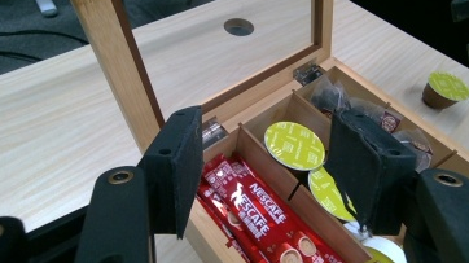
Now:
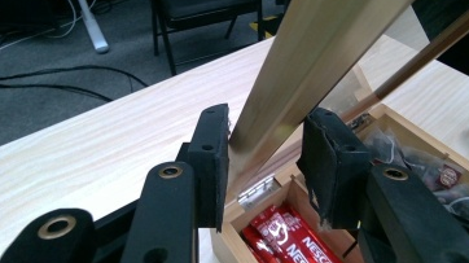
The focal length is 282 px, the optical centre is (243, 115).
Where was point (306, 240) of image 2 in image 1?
[253, 186]
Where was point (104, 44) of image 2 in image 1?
[51, 7]
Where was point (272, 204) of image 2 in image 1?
[220, 153]
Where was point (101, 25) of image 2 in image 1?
out of view
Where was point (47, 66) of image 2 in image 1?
out of view
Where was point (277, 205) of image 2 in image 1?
[226, 155]
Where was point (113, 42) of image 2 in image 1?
[62, 4]
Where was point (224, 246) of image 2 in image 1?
hidden
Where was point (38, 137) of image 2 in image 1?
out of view
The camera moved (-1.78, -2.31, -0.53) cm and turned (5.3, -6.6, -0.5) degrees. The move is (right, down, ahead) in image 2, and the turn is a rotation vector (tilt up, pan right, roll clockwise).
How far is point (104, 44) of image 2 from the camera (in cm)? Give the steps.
Match in image 1: (51, 7)
Lens distortion: small
With the camera's turn undone = (51, 7) rotated by (-5.3, 6.6, 0.5) degrees = (101, 41)
Shift in x = 101 - 104 = -3 px, too small to triangulate
Estimated depth ~ 155.8 cm
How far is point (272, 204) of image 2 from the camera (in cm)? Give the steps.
Match in image 1: (220, 153)
Lens distortion: small
With the camera's turn undone = (220, 153) rotated by (-5.3, 6.6, 0.5) degrees = (252, 180)
Shift in y = 180 - 204 = -24 px
Pixels from centre = 180 - 115 = 65 px
Depth = (focal length * move down - pixels from centre * move ahead) / shift = (282 * (-2.31) - 65 * (-0.53)) / (-24) = (-651.42 - (-34.45)) / (-24) = -616.97 / (-24) = 25.7 cm
